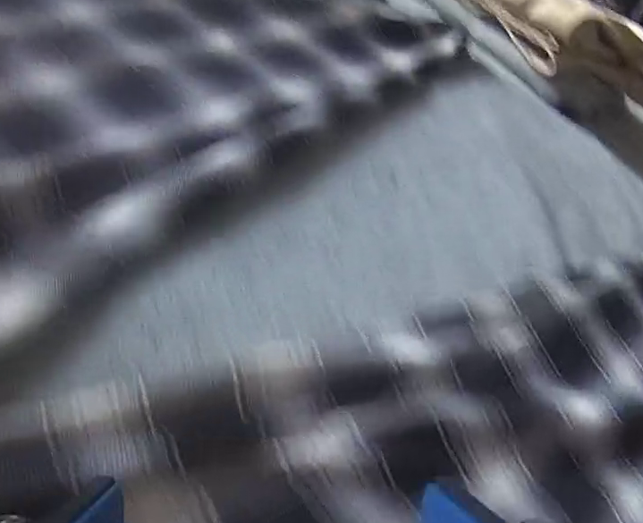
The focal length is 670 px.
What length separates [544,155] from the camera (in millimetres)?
450

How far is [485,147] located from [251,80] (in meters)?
0.16

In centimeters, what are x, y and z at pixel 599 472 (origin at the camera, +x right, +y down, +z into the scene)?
(12.1, 8.7, 26.0)

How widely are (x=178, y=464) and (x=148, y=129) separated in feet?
0.50

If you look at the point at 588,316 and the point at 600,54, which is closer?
the point at 588,316

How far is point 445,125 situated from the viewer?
0.41m

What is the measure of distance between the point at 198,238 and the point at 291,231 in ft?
0.14

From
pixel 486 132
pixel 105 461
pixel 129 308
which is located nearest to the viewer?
pixel 105 461

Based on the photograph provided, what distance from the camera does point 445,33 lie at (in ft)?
1.64

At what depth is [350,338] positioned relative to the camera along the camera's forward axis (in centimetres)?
24.6

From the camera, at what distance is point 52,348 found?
192mm

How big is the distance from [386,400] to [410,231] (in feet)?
0.34

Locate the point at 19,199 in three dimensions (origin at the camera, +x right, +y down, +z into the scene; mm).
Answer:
(-105, -24, 218)

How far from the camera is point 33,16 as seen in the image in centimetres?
30.8

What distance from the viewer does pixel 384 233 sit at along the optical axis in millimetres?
304

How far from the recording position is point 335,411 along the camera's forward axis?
0.722 feet

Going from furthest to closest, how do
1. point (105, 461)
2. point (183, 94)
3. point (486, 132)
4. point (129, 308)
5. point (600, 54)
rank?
point (600, 54)
point (486, 132)
point (183, 94)
point (129, 308)
point (105, 461)

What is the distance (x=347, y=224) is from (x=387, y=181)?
51mm

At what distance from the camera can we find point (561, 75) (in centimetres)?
52.6

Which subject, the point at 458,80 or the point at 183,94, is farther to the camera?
the point at 458,80

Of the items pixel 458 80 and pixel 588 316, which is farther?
pixel 458 80

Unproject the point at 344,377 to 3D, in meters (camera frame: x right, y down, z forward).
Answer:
(0.008, 0.040, 0.231)

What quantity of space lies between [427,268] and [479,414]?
0.07 m
